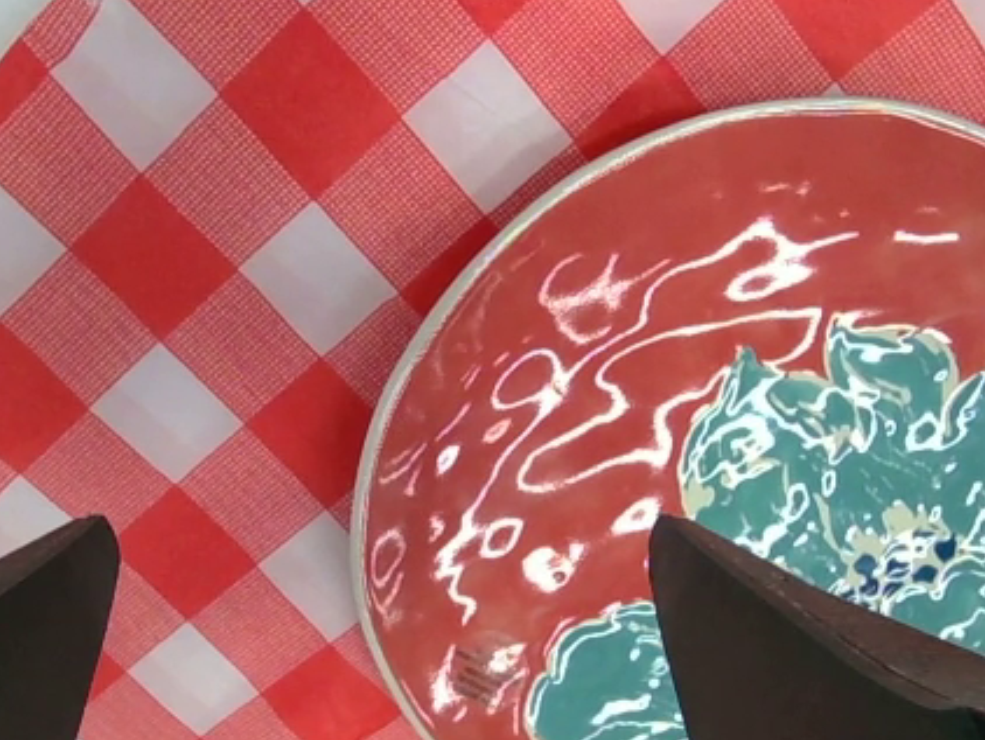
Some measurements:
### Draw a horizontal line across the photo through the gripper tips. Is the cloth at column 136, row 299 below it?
No.

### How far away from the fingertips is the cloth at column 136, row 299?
About 12.0cm from the cloth.

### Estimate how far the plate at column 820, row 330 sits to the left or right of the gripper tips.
Roughly 11.2cm right.

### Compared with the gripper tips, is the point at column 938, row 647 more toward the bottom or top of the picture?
The point at column 938, row 647 is closer to the bottom edge than the gripper tips.

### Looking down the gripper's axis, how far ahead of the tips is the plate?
Something like 8.6cm.

